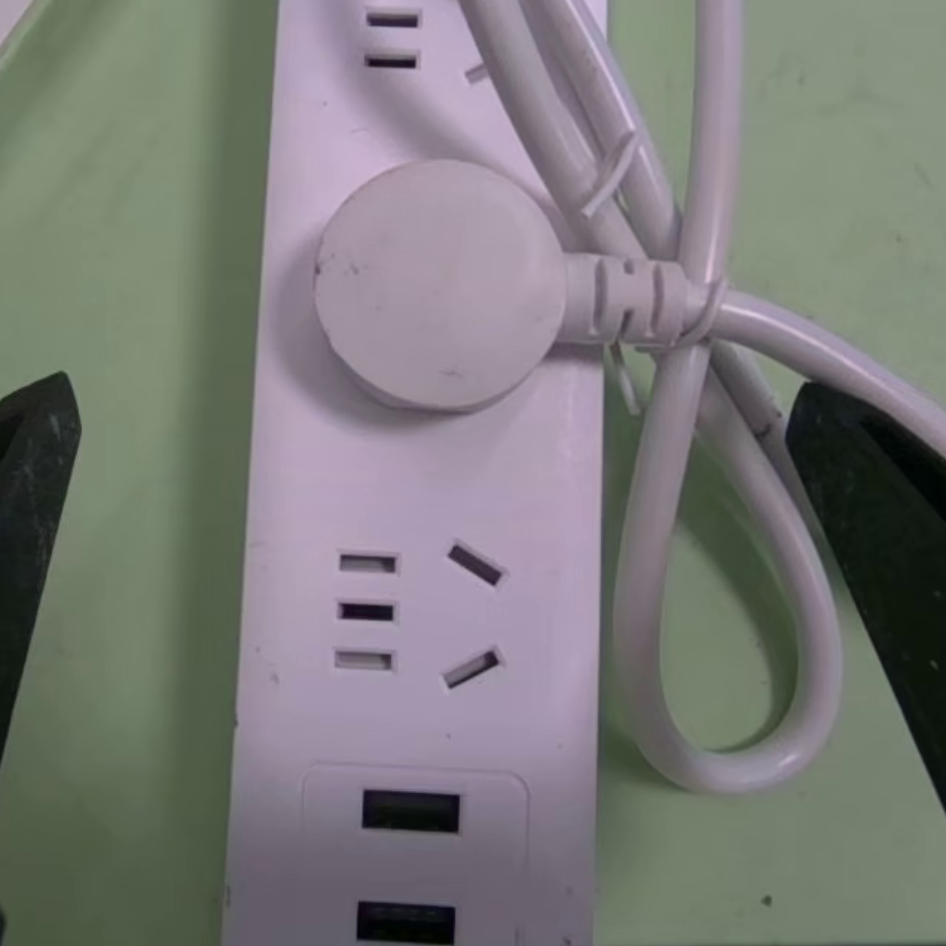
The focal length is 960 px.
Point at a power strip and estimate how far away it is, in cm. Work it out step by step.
Pixel: (417, 696)
Endpoints: (253, 424), (600, 430)
Size in pixels = √((600 - 253)² + (430 - 424)²) = 347 px
Physical size ≈ 4.7 cm
Depth = focal length × physical size / size in pixels = 960 × 4.7 / 347 = 13.0 cm
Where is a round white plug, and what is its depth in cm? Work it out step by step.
Pixel: (443, 258)
Endpoints: (314, 285), (565, 285)
Size in pixels = 565 - 314 = 251 px
Physical size ≈ 3.1 cm
Depth = focal length × physical size / size in pixels = 960 × 3.1 / 251 = 11.9 cm
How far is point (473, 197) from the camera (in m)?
0.12
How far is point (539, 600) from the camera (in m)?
0.13
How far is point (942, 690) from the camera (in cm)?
9.1
